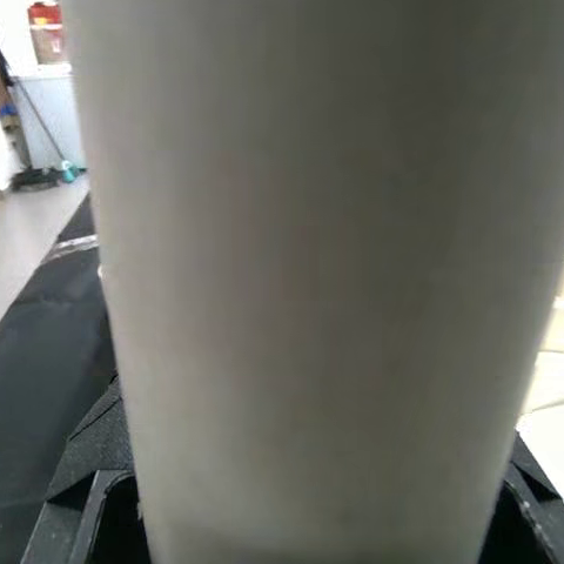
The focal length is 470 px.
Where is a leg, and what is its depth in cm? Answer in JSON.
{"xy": [314, 259], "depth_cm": 4.3}
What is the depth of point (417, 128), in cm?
3.8
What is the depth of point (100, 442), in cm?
6.9
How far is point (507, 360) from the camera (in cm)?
5.0
